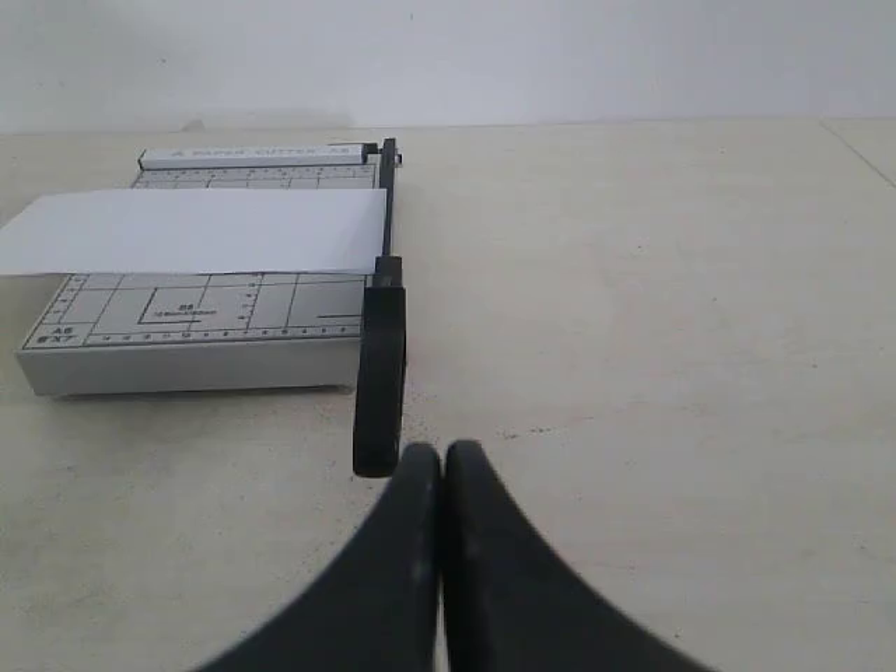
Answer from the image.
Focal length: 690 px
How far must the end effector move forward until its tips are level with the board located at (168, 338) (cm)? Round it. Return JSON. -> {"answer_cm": 23}
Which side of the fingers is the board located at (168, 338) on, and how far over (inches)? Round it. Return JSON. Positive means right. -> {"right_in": -5}
